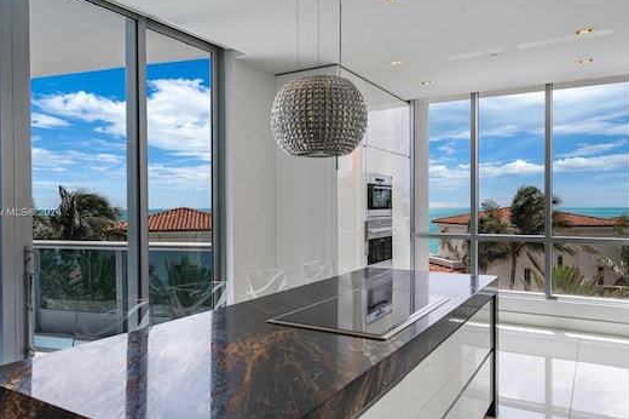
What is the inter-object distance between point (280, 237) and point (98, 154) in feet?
6.57

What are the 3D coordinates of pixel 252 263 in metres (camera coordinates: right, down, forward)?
(-0.58, 0.50, 4.37)

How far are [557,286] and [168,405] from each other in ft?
18.2

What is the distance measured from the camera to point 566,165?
5596mm

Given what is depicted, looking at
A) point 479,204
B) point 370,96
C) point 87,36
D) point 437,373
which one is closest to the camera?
point 437,373

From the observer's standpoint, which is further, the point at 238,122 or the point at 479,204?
the point at 479,204

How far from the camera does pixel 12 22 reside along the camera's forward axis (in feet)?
8.53

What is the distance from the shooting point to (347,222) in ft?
14.8

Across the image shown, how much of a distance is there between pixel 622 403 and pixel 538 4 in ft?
9.07

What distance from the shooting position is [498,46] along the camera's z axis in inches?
158

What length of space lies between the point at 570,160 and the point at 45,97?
532 cm

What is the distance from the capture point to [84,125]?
302 cm

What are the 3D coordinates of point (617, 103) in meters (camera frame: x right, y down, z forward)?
(3.30, -1.15, 5.37)

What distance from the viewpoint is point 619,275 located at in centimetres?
531

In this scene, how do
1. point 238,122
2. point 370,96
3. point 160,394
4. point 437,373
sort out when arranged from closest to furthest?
point 160,394 < point 437,373 < point 238,122 < point 370,96

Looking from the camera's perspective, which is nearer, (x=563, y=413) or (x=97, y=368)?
(x=97, y=368)

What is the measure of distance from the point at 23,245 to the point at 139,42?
1661 mm

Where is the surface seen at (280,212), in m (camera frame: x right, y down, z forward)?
(-0.34, 0.03, 4.67)

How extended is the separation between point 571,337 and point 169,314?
4.20m

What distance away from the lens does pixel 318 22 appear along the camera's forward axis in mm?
3378

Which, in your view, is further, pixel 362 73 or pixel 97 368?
pixel 362 73

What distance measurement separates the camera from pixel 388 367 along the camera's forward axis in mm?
1418

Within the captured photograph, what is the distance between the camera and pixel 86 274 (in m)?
3.04
